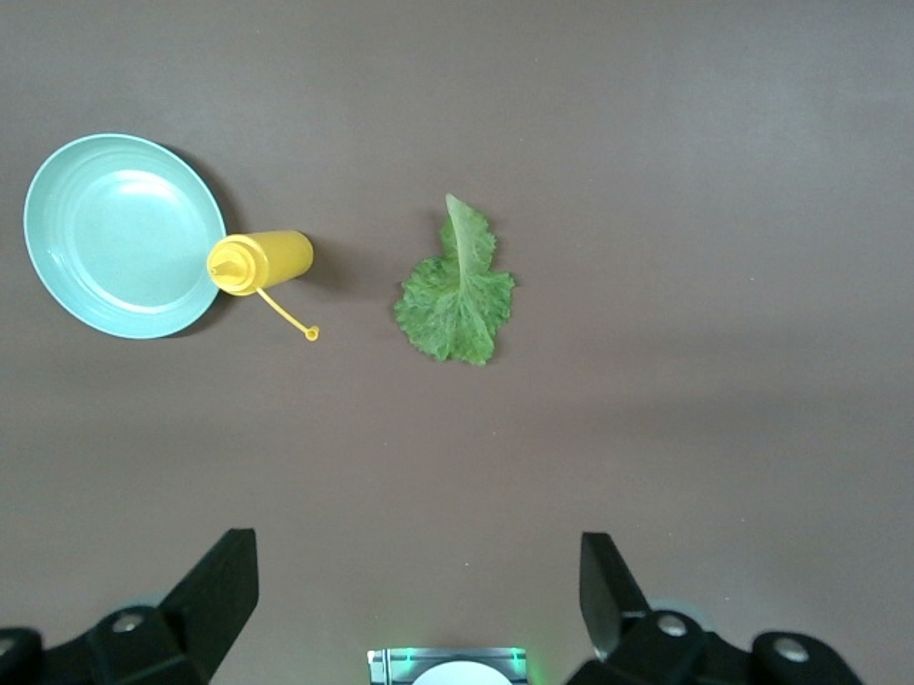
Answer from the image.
1. alignment move for the lettuce leaf?
1: right: 0.6 centimetres, down: 4.8 centimetres
2: right: 0.6 centimetres, up: 4.8 centimetres
2
